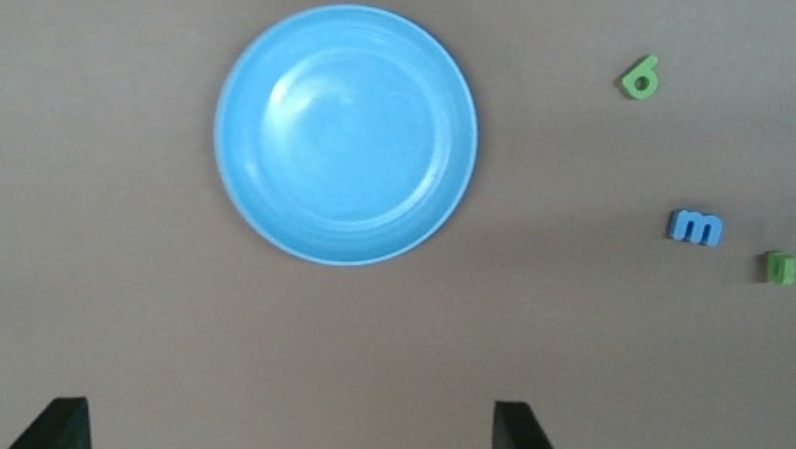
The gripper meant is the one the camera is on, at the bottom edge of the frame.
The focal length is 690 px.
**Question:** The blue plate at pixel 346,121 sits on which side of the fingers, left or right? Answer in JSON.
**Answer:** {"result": "right"}

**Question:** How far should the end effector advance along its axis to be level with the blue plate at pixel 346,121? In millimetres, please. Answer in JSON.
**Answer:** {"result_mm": 385}

